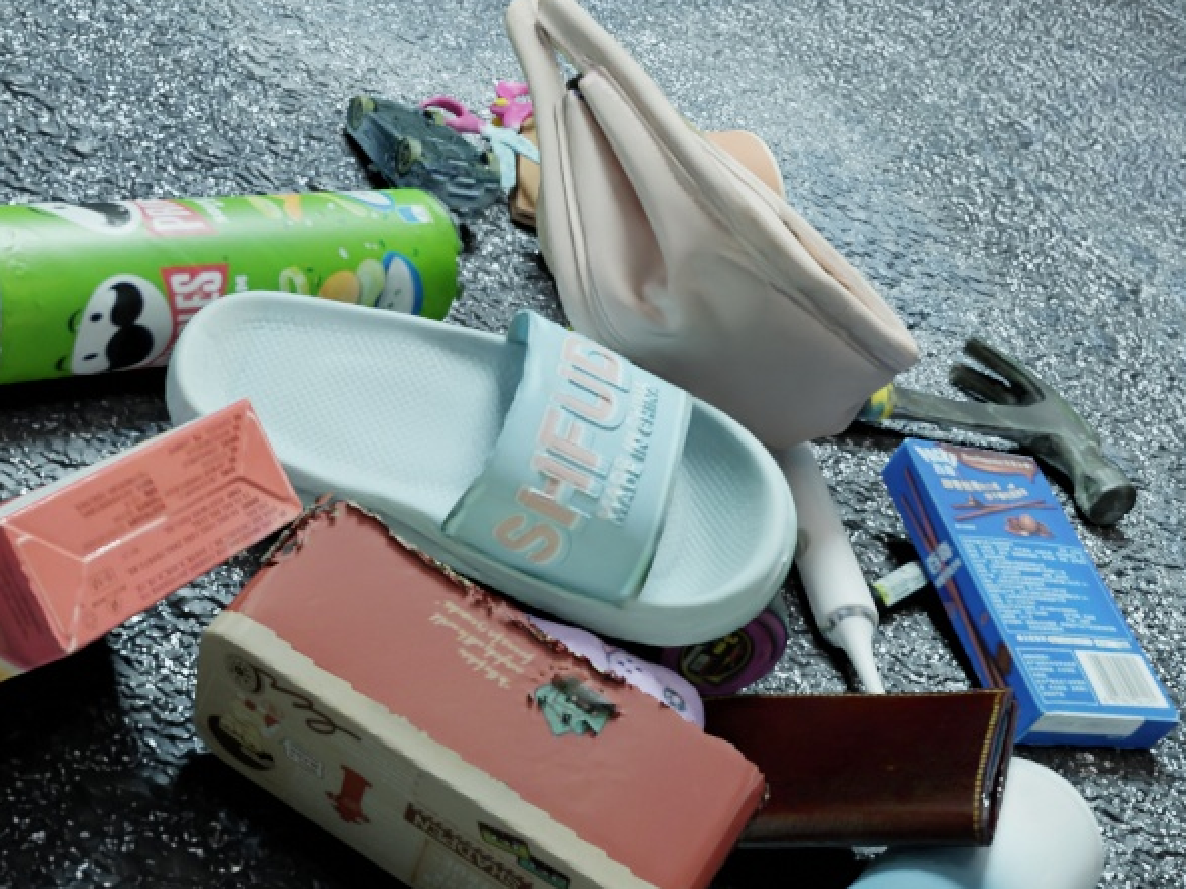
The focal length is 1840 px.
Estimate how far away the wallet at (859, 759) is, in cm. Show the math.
Opposite edges: (705, 729), (1011, 723)
True size parallel to the image plane ~ 10.9 cm
Apparent size = sqrt((1011 - 705)**2 + (729 - 723)**2) = 306 px
Distance from the camera = focal length * true size / apparent size = 1840 * 10.9 / 306 = 65.5 cm
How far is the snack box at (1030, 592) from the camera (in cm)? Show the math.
Opposite edges: (938, 443), (1105, 745)
True size parallel to the image plane ~ 15.9 cm
Apparent size = sqrt((1105 - 938)**2 + (745 - 443)**2) = 345 px
Distance from the camera = focal length * true size / apparent size = 1840 * 15.9 / 345 = 84.8 cm
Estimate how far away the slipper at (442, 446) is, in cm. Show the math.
Opposite edges: (203, 307), (776, 593)
True size parallel to the image plane ~ 23.7 cm
Apparent size = sqrt((776 - 203)**2 + (593 - 307)**2) = 640 px
Distance from the camera = focal length * true size / apparent size = 1840 * 23.7 / 640 = 68.1 cm
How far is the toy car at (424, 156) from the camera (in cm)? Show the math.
Opposite edges: (344, 126), (504, 194)
True size parallel to the image plane ~ 9.1 cm
Apparent size = sqrt((504 - 344)**2 + (194 - 126)**2) = 174 px
Distance from the camera = focal length * true size / apparent size = 1840 * 9.1 / 174 = 96.2 cm
